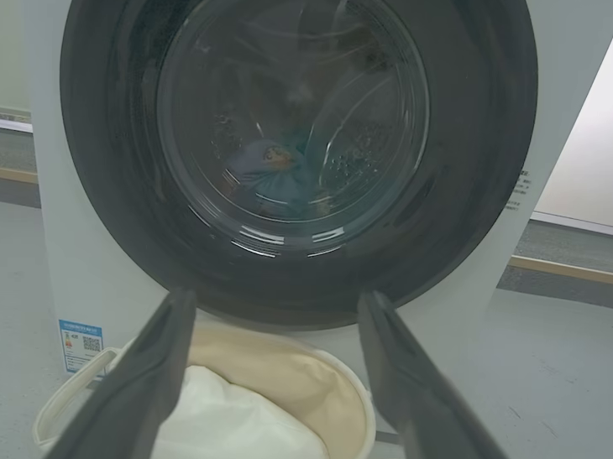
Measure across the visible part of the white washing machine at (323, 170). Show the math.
True size: about 59.5 cm
Opposite edges: (39, 170), (550, 170)
Apparent size = 550 - 39 = 511 px
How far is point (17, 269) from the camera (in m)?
0.972
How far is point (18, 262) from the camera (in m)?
1.004
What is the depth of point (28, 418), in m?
0.626
